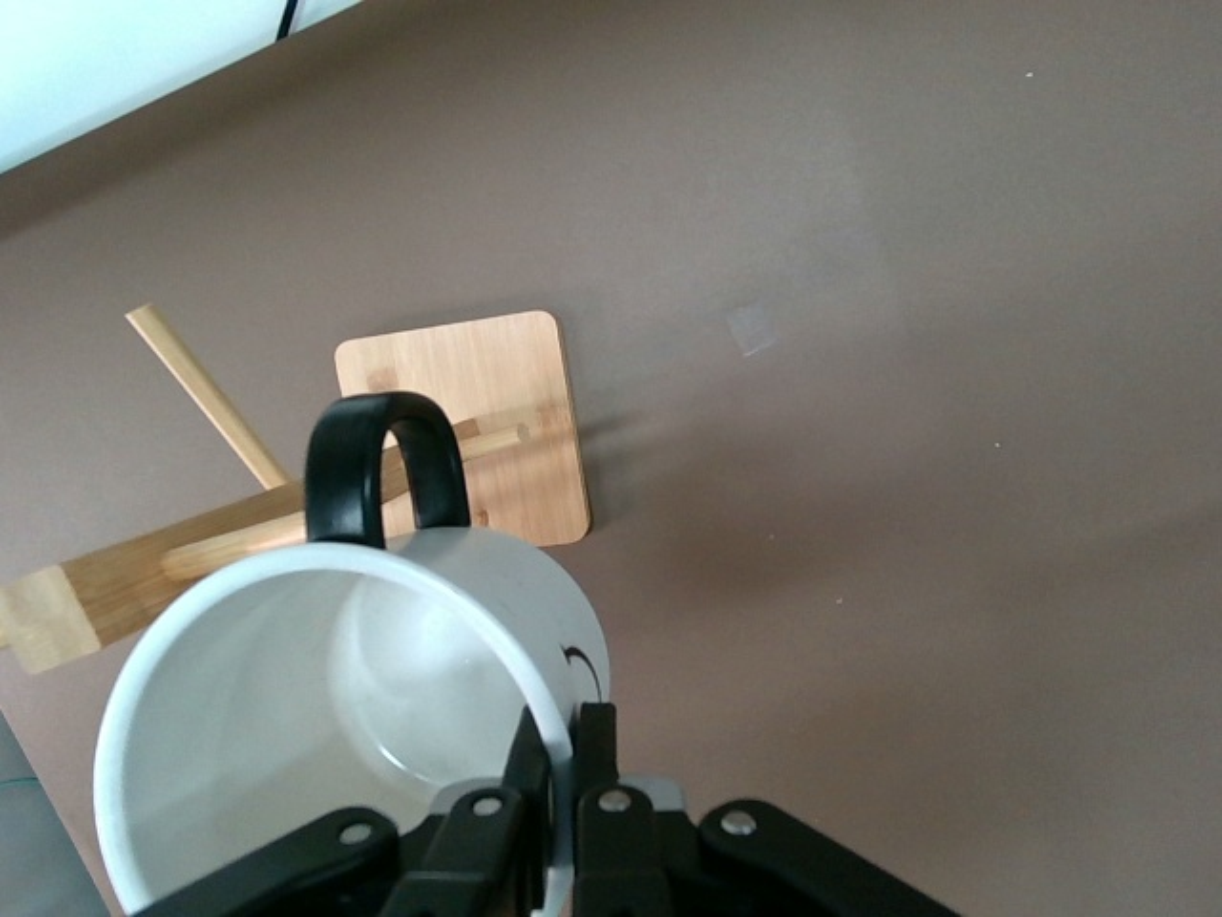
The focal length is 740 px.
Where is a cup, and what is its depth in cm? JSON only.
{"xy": [337, 669], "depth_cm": 20.9}
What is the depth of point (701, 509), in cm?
50.6
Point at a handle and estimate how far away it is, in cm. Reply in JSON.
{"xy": [350, 430], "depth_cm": 15.2}
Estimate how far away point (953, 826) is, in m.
0.52
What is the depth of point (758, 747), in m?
0.53
